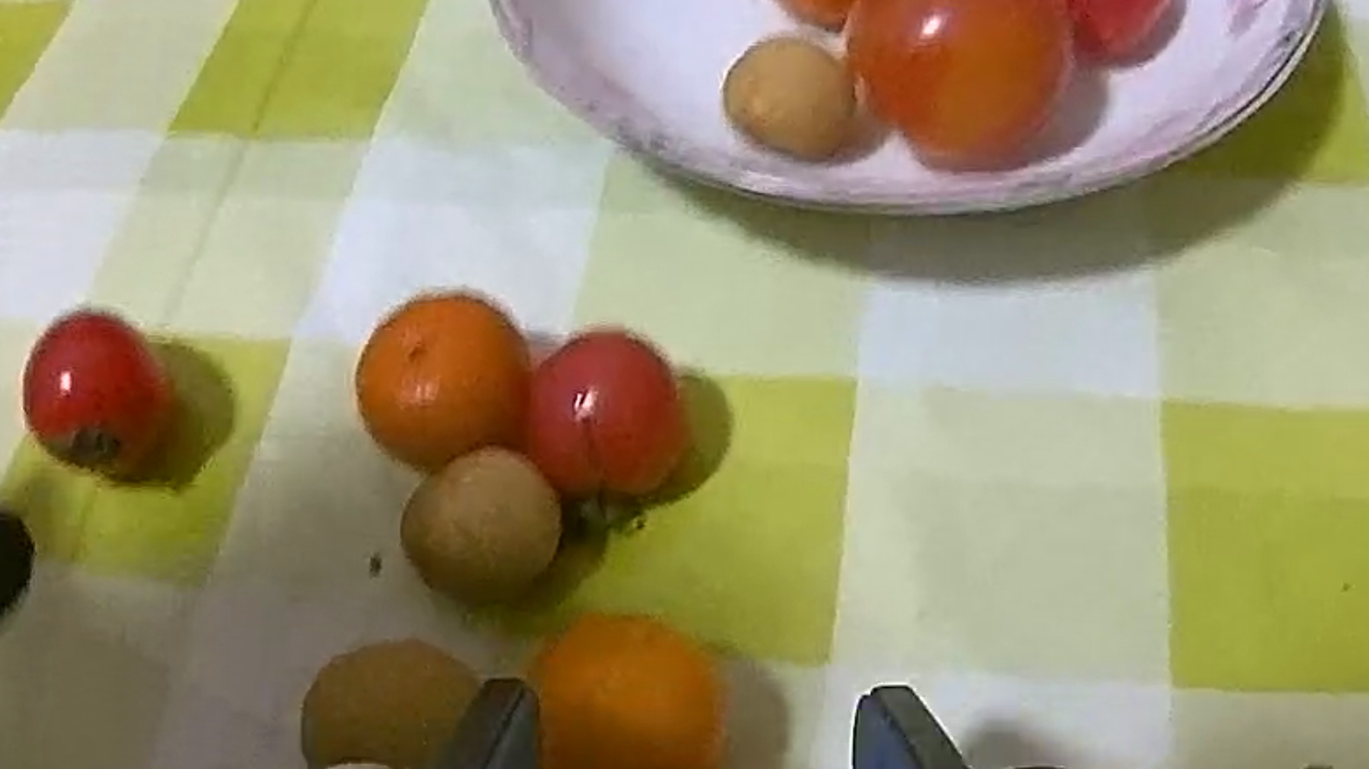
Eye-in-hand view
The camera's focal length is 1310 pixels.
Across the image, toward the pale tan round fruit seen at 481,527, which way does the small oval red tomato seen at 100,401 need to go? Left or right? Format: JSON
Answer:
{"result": "right"}
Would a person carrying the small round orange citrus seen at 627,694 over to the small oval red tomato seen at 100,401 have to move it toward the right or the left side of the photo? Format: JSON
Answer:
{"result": "left"}
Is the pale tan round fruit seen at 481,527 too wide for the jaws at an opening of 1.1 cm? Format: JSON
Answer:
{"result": true}
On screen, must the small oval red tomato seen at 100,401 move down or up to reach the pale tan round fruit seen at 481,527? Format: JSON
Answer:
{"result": "down"}
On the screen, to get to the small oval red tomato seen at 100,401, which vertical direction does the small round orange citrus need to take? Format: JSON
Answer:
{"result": "up"}
